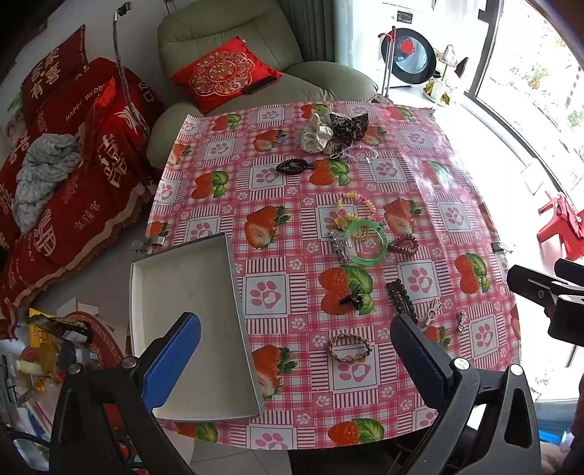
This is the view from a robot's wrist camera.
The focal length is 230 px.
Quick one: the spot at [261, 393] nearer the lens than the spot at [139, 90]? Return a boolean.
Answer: True
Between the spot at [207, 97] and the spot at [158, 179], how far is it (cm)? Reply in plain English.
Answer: Straight-line distance, the spot at [158, 179] to the spot at [207, 97]: 44.4 cm.
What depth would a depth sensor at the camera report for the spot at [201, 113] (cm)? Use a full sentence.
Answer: The camera depth at the spot at [201, 113] is 85.8 cm.
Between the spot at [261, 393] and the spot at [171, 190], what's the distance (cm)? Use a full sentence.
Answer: The distance from the spot at [261, 393] to the spot at [171, 190] is 46.9 cm.
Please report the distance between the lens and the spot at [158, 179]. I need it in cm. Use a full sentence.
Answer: Along the camera's viewing axis, the spot at [158, 179] is 92.4 cm out.
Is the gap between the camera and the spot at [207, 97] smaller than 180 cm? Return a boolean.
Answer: True
